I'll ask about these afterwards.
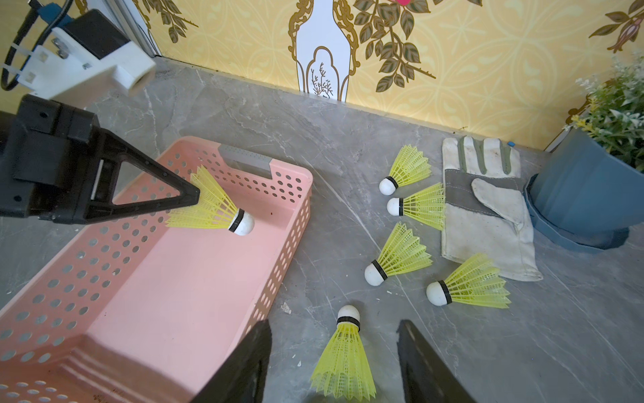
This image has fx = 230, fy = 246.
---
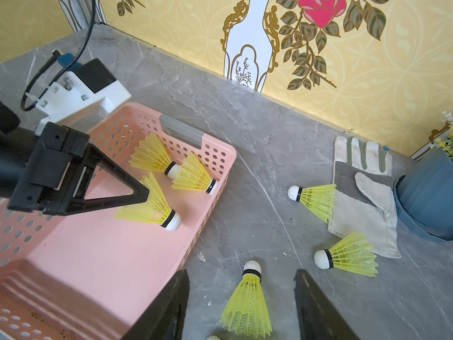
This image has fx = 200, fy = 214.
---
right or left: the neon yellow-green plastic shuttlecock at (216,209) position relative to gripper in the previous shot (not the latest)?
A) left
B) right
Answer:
A
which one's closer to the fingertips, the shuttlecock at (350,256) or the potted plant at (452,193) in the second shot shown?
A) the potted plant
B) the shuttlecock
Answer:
B
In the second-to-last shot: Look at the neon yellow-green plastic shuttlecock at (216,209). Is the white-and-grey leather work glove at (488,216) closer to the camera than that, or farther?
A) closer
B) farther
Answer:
B
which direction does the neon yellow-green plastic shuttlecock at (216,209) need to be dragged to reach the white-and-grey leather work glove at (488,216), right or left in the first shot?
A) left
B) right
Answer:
B
